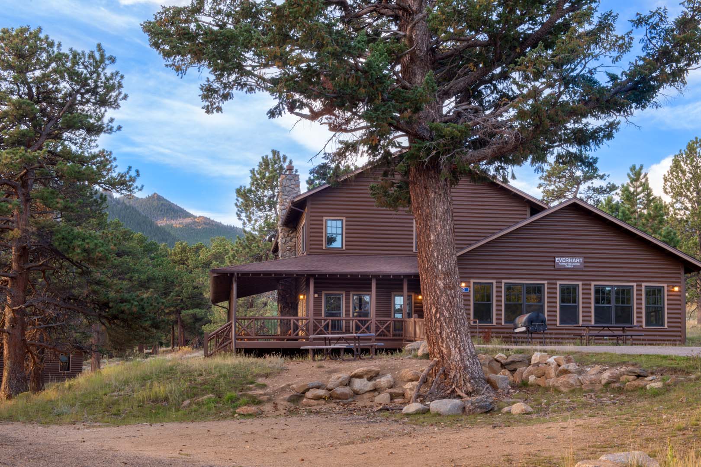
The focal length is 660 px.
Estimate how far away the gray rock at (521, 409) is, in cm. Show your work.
Opposite edges: (510, 410), (533, 409)
Physical size ≈ 41.5 cm
Size in the image = √((533 − 510)² + (410 − 409)²) = 23 px
Distance = focal length × physical size ÷ size in the image = 660 × 41.5 ÷ 23 = 1190.9 cm
